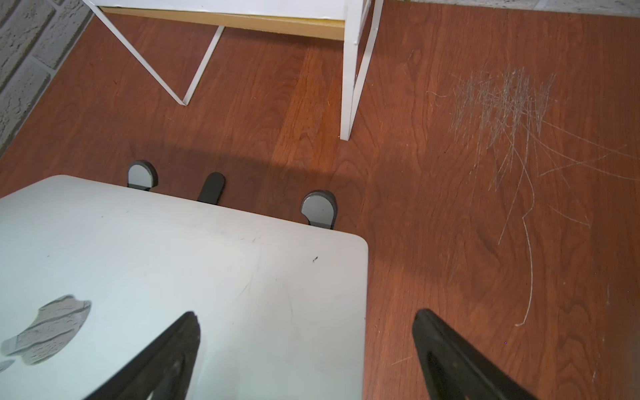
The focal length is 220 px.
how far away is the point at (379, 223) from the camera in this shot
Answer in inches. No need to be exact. 12 in.
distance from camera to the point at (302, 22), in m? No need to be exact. 0.19 m.
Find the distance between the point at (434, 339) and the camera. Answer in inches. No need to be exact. 3 in.
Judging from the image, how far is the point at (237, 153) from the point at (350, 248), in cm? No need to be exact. 26 cm.
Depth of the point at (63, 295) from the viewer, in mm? 150 mm.
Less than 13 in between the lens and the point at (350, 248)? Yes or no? Yes.
